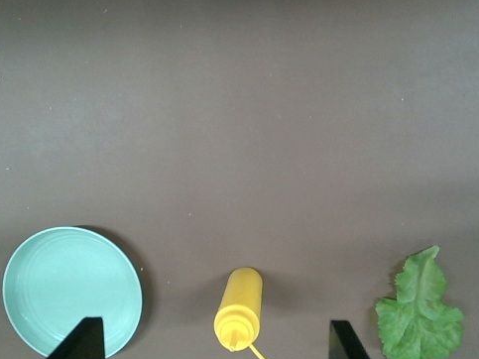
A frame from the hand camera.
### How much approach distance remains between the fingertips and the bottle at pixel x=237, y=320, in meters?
roughly 0.21 m

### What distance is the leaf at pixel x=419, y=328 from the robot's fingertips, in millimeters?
roughly 448 mm

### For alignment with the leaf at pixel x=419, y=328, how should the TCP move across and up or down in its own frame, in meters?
0.25 m right, 0.17 m down

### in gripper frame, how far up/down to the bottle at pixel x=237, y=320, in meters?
0.10 m down

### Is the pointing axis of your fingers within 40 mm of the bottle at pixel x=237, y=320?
nope

